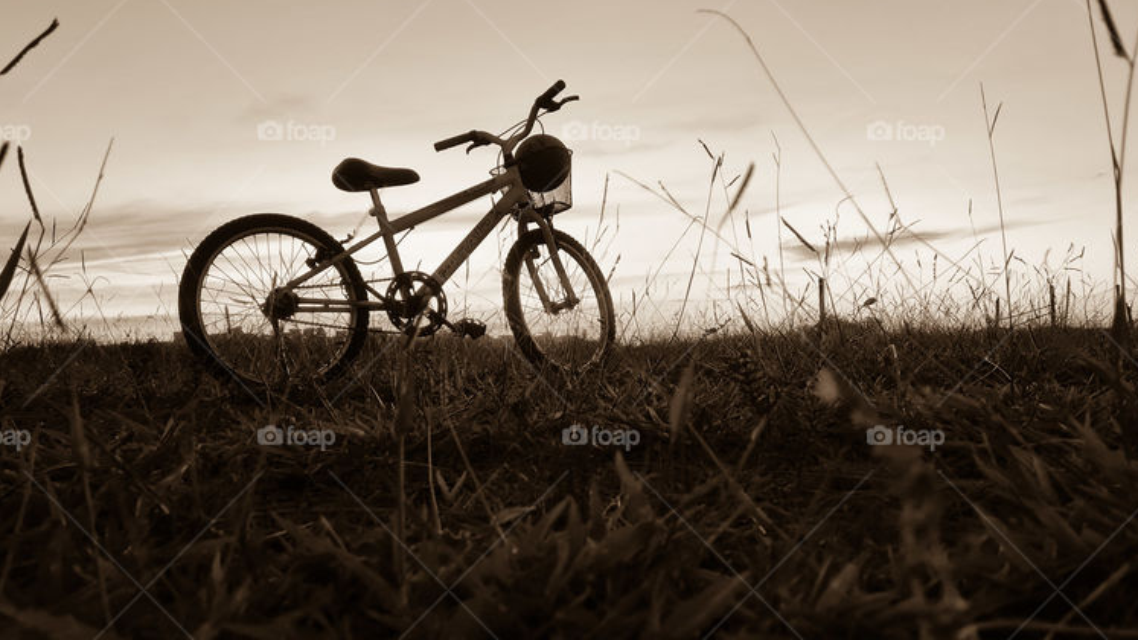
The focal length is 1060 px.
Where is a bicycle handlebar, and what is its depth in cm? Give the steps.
Location: (526, 130)
Edges: (434, 150), (579, 96)
Apparent span = sqrt((579 - 434)^2 + (150 - 96)^2) = 155 px
Real span ≈ 42.4 cm
Depth = focal length * real span / apparent span = 1060 * 42.4 / 155 = 290.0 cm
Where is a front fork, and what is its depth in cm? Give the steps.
Location: (555, 262)
Edges: (527, 209), (562, 310)
Apparent span = sqrt((562 - 527)^2 + (310 - 209)^2) = 107 px
Real span ≈ 30.6 cm
Depth = focal length * real span / apparent span = 1060 * 30.6 / 107 = 303.1 cm
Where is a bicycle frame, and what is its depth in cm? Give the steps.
Location: (459, 250)
Edges: (282, 287), (544, 220)
Apparent span = sqrt((544 - 282)^2 + (287 - 220)^2) = 270 px
Real span ≈ 73.6 cm
Depth = focal length * real span / apparent span = 1060 * 73.6 / 270 = 288.9 cm
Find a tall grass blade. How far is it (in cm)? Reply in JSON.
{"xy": [5, 276], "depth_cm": 106.9}
